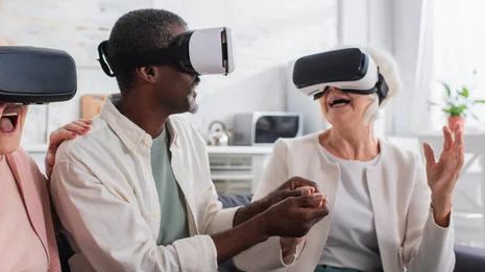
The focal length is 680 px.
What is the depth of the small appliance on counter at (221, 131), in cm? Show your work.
Edge pixels: (206, 133), (232, 133)
True size: about 18.5 cm
Apparent size = 232 - 206 = 26 px
Distance = focal length * true size / apparent size = 680 * 18.5 / 26 = 483.8 cm
